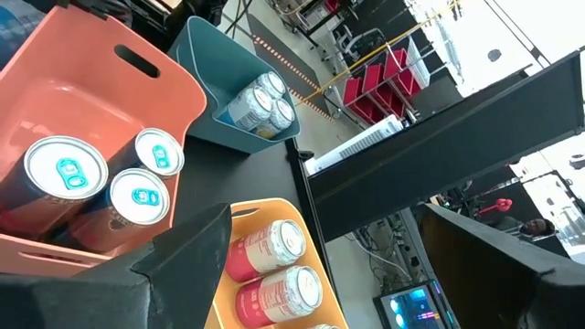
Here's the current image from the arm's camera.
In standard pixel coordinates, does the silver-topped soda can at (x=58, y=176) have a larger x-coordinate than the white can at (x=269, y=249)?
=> No
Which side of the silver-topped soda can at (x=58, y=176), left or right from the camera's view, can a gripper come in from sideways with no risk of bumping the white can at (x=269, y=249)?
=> Left
